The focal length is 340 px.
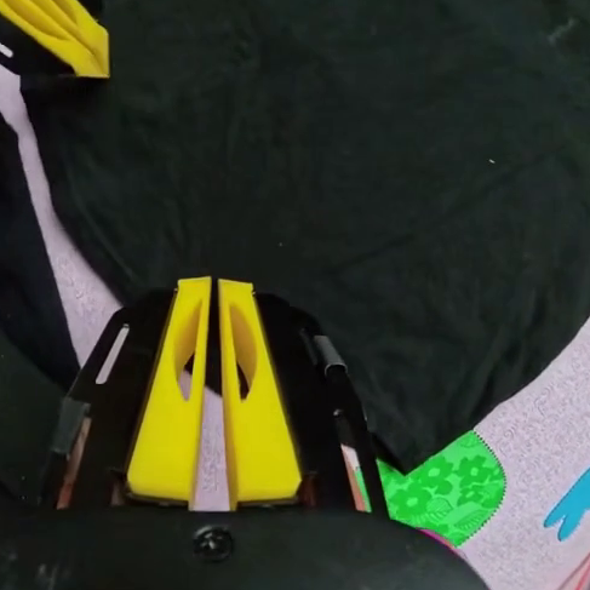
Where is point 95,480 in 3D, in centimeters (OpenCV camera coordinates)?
(-3.6, 3.7, 5.2)

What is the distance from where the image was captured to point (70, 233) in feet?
0.609

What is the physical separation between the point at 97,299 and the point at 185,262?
6.7 centimetres

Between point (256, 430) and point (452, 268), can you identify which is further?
point (452, 268)

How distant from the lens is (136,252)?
0.622 feet

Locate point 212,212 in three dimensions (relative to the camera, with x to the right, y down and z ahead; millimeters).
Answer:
(-47, -48, 190)

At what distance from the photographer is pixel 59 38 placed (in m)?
0.121

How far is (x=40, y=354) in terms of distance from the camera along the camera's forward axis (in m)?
0.183

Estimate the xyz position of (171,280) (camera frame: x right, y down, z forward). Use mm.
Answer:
(-73, -9, 193)

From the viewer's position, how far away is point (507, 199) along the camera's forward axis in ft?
0.654

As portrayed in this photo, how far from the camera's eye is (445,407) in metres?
0.212

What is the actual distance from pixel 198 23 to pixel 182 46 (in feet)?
0.068

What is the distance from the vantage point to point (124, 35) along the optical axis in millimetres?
172

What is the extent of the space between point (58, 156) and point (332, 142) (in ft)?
0.596

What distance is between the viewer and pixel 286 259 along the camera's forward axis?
195 millimetres

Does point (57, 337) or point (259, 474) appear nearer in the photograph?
point (259, 474)

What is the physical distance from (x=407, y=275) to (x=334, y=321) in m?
0.051

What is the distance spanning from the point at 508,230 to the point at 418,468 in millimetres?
168

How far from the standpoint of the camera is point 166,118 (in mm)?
181

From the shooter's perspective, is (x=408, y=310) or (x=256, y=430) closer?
(x=256, y=430)

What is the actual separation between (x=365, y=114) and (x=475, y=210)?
89 mm
